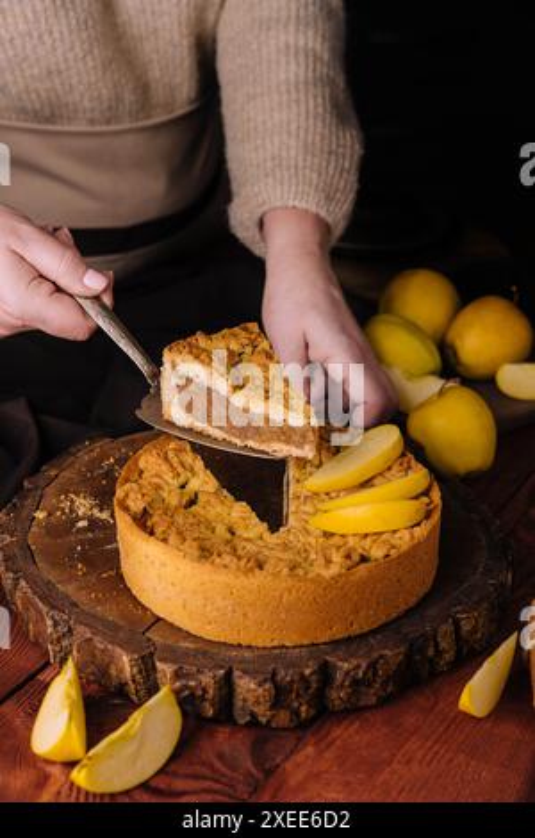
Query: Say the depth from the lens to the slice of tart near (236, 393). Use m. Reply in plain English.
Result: From where the picture was taken, the slice of tart near (236, 393) is about 1.27 meters away.
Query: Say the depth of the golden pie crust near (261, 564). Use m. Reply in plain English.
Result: From where the picture was taken, the golden pie crust near (261, 564) is about 1.17 meters away.
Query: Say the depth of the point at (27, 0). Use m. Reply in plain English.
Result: From where the picture was taken, the point at (27, 0) is about 1.43 meters away.
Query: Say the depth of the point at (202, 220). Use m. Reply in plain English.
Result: From where the picture was taken, the point at (202, 220) is about 1.67 meters away.
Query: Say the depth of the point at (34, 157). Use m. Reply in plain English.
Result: From where the picture was taken, the point at (34, 157) is about 1.52 meters away.
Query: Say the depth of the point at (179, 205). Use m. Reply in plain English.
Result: From where the picture was taken, the point at (179, 205) is about 1.63 meters away.
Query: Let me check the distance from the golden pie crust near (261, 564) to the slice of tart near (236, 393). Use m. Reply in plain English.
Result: Taking depth into account, the golden pie crust near (261, 564) and the slice of tart near (236, 393) are 0.14 meters apart.
